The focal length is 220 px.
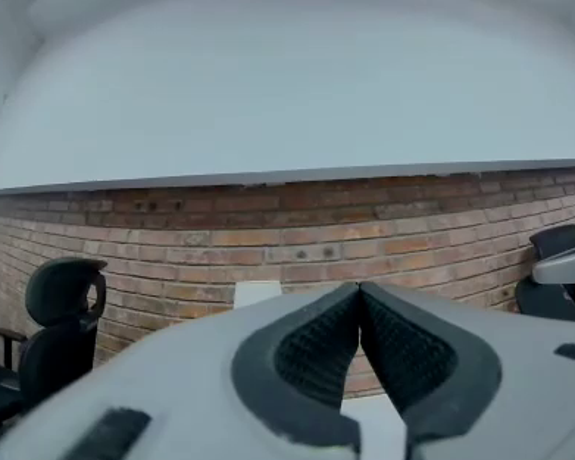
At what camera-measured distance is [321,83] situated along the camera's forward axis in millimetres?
658

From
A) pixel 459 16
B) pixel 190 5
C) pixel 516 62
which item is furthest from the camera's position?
pixel 190 5

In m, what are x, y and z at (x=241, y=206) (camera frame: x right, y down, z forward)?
(-0.161, -0.079, 0.801)

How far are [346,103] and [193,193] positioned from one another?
2.122ft

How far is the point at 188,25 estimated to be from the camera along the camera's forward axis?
34.48 inches

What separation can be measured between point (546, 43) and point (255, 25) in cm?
182.5

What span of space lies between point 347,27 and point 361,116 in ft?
1.729

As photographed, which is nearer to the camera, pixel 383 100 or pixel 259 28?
pixel 383 100

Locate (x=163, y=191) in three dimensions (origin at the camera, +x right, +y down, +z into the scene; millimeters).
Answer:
(-497, -131, 879)

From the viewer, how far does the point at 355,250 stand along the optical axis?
701 mm

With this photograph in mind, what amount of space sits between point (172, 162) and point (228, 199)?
22.6 centimetres

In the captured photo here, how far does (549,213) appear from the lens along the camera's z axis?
1.723 ft

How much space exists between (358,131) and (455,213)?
1.528 feet

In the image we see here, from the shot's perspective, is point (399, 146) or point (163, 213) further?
point (163, 213)

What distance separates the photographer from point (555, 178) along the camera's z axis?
0.520 m

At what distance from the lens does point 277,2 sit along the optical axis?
0.797 metres

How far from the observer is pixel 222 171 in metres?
0.674

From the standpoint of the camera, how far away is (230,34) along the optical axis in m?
0.796

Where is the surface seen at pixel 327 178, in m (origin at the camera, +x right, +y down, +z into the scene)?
(0.123, -0.163, 0.688)

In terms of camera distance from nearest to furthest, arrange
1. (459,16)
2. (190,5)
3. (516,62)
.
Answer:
(516,62) < (459,16) < (190,5)

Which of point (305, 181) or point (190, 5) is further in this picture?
point (190, 5)

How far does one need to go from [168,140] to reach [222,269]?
1.570ft

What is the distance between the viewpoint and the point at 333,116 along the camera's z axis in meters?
0.629
